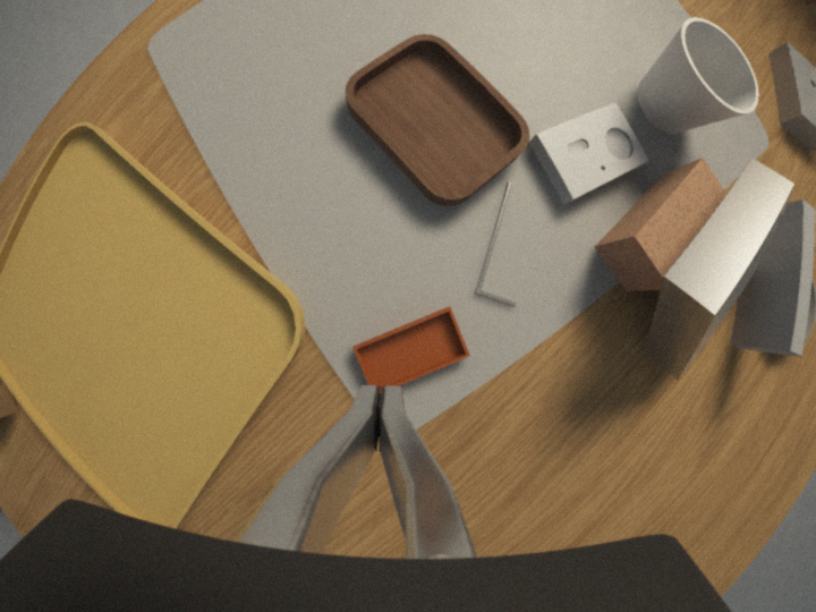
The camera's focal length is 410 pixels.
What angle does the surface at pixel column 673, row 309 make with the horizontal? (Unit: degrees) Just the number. 90
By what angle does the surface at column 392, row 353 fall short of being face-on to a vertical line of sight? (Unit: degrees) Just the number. 0
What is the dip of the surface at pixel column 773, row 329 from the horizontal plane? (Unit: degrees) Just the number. 90
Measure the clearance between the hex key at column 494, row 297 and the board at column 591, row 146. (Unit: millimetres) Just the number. 29
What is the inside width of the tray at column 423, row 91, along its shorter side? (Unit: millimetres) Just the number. 76
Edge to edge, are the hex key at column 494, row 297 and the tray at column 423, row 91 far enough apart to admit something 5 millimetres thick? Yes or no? yes
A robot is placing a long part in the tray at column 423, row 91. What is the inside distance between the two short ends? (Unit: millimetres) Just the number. 105
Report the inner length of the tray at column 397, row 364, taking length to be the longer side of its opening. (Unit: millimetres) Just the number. 63
